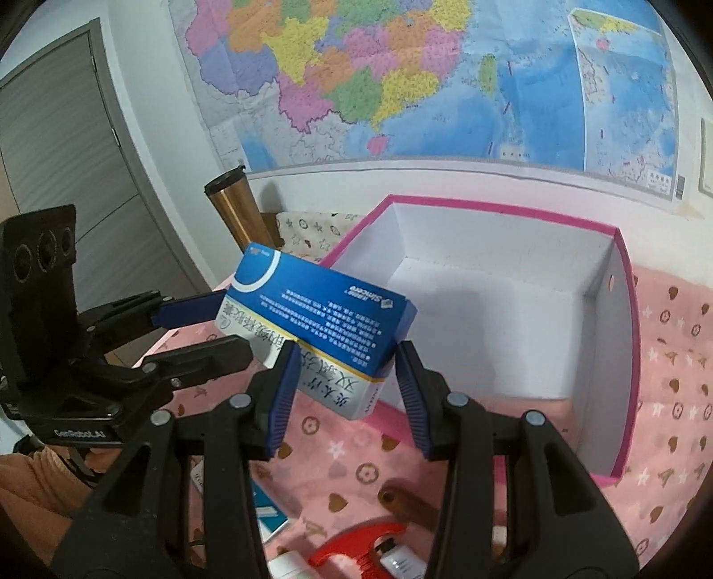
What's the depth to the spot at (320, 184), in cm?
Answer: 47.0
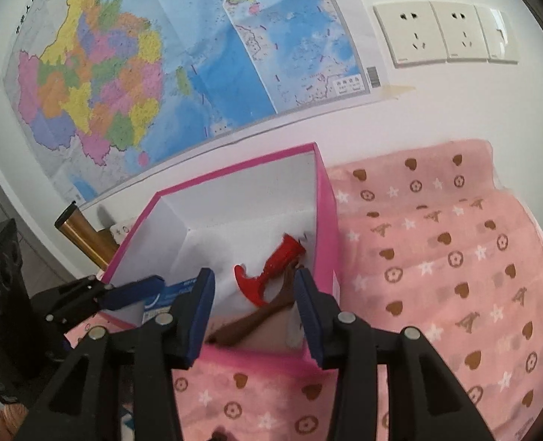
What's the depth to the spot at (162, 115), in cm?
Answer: 31.6
